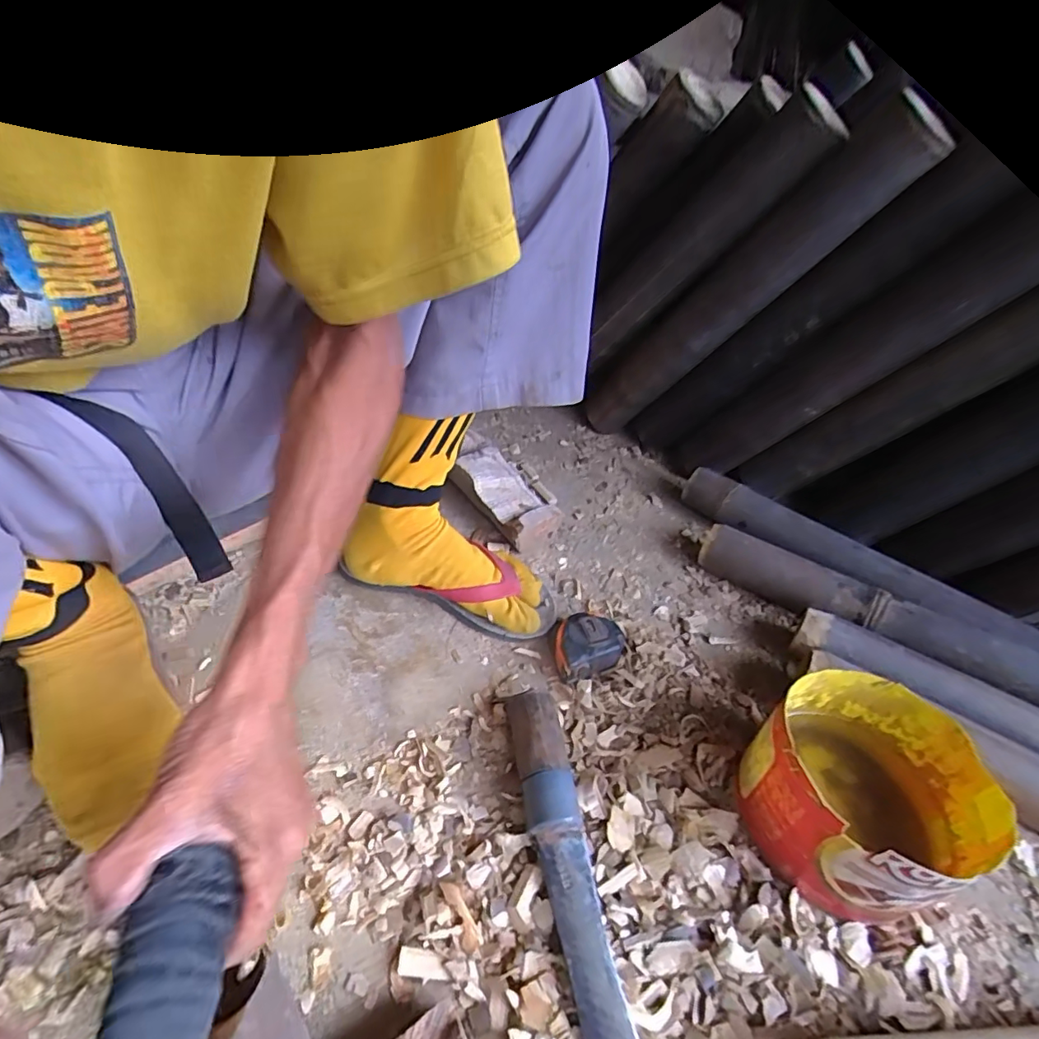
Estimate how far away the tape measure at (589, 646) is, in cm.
53.8
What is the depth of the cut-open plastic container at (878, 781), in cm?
41.7
